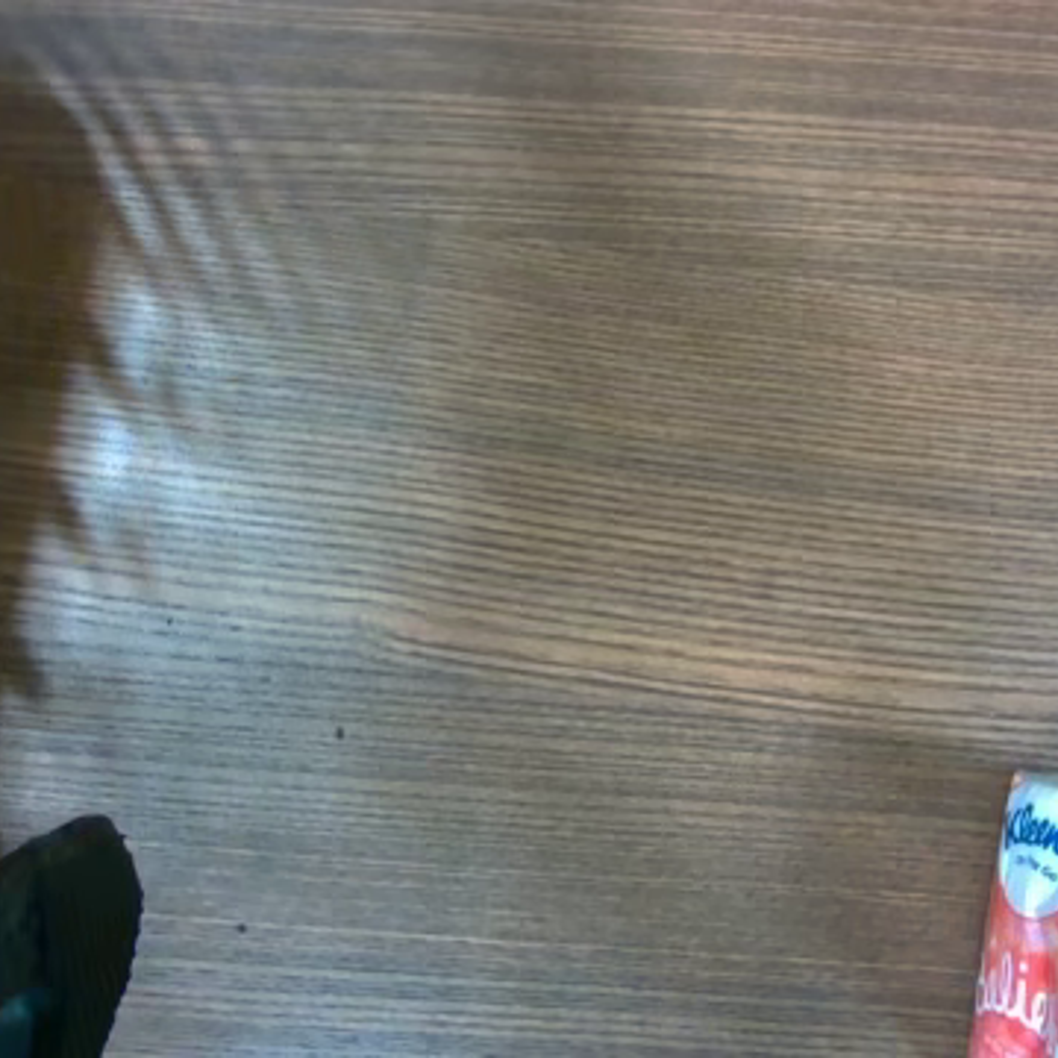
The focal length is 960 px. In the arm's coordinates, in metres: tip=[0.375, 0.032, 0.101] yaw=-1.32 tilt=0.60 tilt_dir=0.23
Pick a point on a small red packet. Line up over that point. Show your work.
Small red packet: at (1035, 994)
Where the gripper would land: (609, 763)
Gap right in the picture ≈ 0.079 m
Gap up in the picture ≈ -0.039 m
Picture right, in the arm's axes = (cos(yaw), sin(yaw)) = (cos(-1.32), sin(-1.32)) = (0.248, -0.969)
Picture up, in the arm's axes = (-sin(yaw), cos(yaw)) = (0.969, 0.248)
Move = gap right * picture right + gap up * picture up = 0.079 * (0.248, -0.969) + (-0.039) * (0.969, 0.248) = (-0.018, -0.086) m
New position = tip + move = (0.375, 0.032) + (-0.018, -0.086) = (0.357, -0.054) m
Length of the move = sqrt((-0.018)^2 + (-0.086)^2) = 0.088 m
Already lined up (within 0.02 m)? 0.088 >= 0.02, so no
